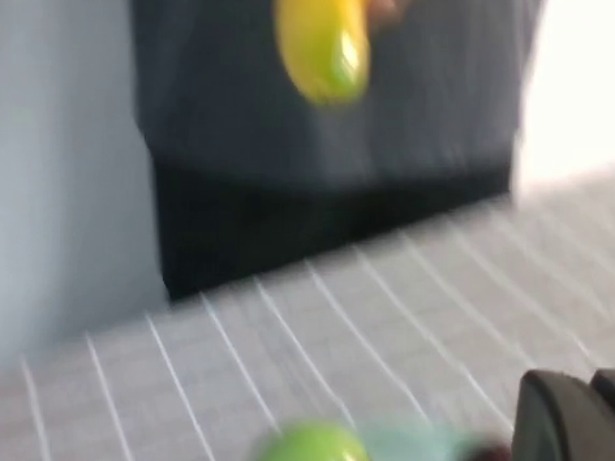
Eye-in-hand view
1. What's the camera depth reading for point (243, 356)? Report lengths in cm.
59.6 centimetres
2. Tell me how far into the scene point (220, 177) sits, measured from the camera. Report lengths in cm.
70.3 centimetres
3. In this image, is point (527, 246) over 100 centimetres away from the camera? True or false?
false
